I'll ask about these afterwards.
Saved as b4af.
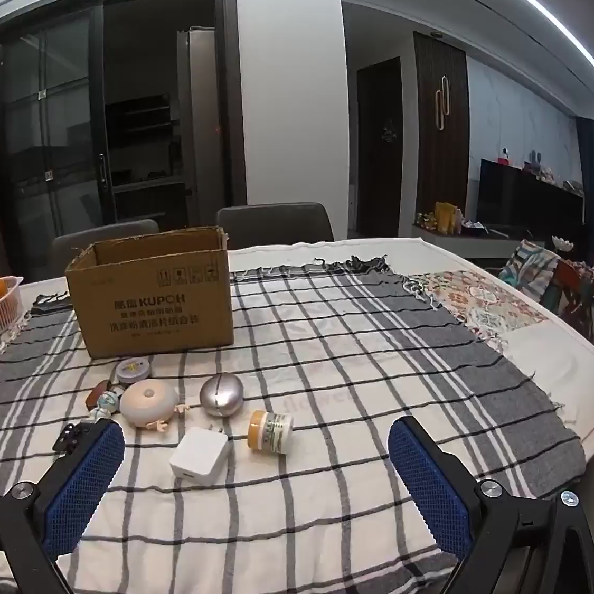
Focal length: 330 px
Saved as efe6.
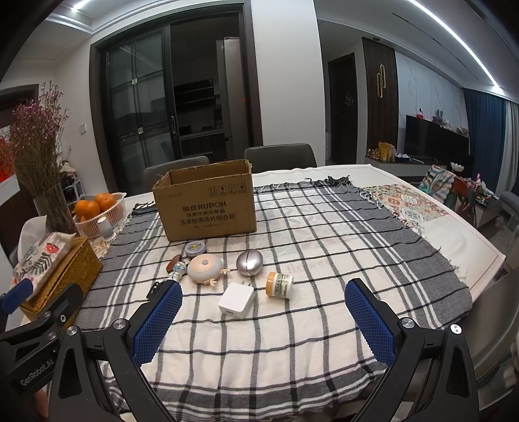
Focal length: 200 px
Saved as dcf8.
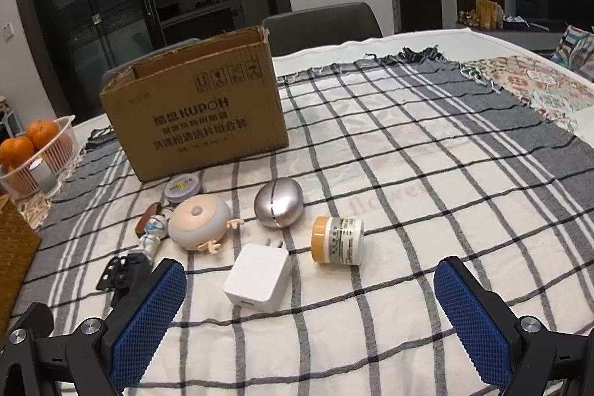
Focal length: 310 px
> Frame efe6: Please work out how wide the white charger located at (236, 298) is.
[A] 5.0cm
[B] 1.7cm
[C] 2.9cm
[A]
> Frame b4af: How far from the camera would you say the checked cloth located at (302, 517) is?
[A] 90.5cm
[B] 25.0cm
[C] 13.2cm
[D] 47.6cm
[B]
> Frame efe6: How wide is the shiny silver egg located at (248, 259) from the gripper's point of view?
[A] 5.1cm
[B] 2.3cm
[A]
